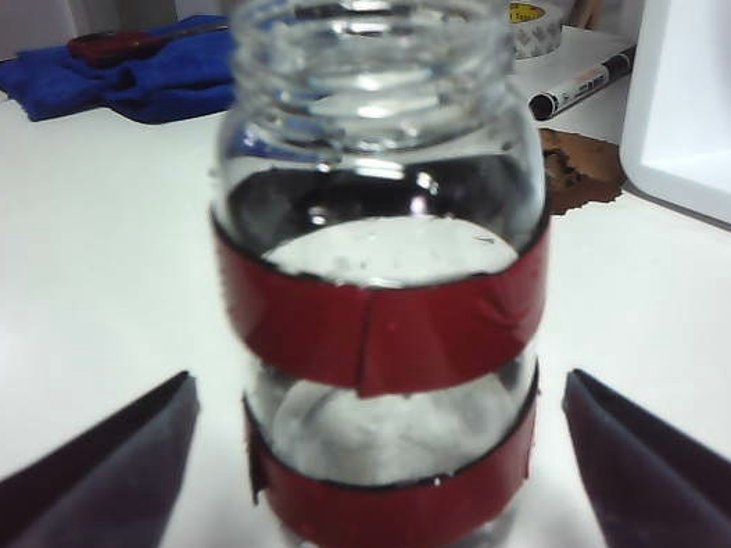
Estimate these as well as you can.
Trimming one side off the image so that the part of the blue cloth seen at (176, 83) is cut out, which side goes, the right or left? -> left
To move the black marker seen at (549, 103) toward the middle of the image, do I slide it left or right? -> left
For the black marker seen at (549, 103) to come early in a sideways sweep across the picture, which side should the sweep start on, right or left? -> right
